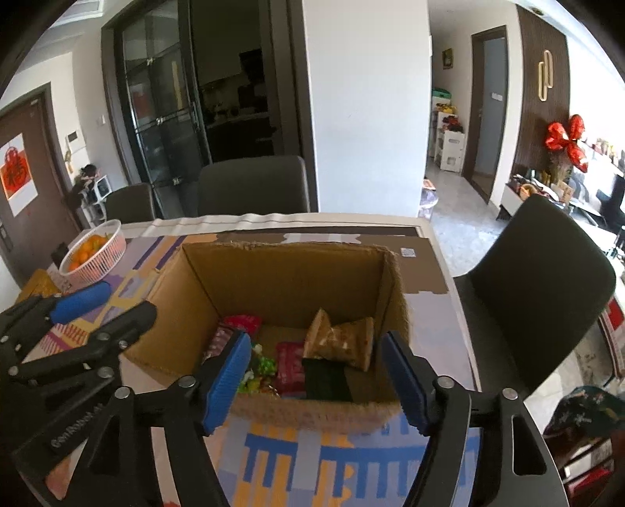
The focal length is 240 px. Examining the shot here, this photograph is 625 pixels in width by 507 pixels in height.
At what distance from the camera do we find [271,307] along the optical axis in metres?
0.30

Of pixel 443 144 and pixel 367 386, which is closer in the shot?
pixel 367 386

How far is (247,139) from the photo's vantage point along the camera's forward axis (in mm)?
2955

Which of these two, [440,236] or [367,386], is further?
[440,236]

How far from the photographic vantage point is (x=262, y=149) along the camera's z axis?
3026 mm

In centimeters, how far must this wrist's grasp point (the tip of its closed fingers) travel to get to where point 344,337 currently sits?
14.5

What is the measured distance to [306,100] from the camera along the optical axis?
98.6 centimetres

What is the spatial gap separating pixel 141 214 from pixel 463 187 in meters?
3.14

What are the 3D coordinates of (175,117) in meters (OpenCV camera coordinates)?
(-0.959, -1.032, 1.194)

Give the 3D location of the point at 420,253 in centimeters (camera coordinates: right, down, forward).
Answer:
(20.6, -3.0, 44.6)

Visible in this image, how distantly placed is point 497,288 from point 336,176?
3.273 ft

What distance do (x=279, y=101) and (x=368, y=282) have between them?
1413 mm

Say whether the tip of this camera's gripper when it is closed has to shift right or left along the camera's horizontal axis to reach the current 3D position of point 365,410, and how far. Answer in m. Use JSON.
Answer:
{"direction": "right", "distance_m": 0.028}

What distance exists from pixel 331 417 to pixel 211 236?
1.696 ft

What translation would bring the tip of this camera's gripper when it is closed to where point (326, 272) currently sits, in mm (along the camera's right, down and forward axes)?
(9, -32, 118)

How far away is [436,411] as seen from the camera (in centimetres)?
6.3

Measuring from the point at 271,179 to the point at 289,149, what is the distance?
34.01 inches

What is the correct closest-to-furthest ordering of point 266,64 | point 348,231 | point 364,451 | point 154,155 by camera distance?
point 364,451 < point 348,231 < point 266,64 < point 154,155

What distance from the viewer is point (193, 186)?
1573 millimetres

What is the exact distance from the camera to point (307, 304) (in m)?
0.29

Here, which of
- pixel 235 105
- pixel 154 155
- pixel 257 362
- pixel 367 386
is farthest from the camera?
pixel 235 105

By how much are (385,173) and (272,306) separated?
1150 millimetres

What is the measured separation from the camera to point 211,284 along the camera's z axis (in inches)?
11.27

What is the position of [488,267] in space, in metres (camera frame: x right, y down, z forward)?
(0.505, -0.003, 0.576)

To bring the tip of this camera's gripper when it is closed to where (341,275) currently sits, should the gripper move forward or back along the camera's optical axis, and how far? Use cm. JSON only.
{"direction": "forward", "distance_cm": 11.9}

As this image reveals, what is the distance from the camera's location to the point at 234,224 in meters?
0.57
